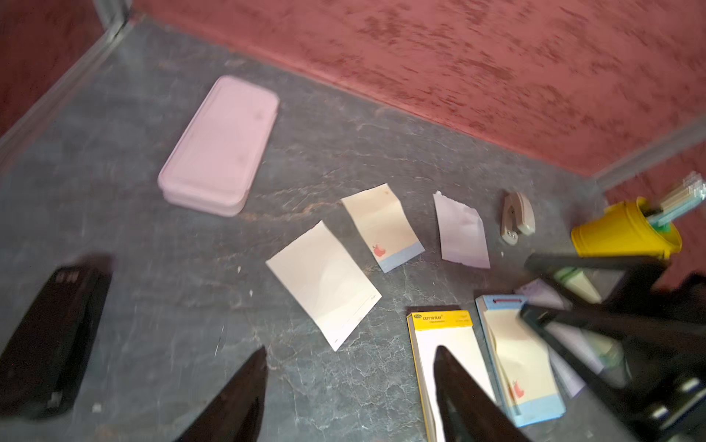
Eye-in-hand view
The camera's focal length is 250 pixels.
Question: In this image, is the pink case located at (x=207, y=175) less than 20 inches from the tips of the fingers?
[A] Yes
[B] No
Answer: [A]

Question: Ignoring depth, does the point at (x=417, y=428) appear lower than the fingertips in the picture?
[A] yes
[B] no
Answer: [A]

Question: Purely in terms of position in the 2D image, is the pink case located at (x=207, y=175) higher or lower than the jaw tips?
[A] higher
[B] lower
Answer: [A]

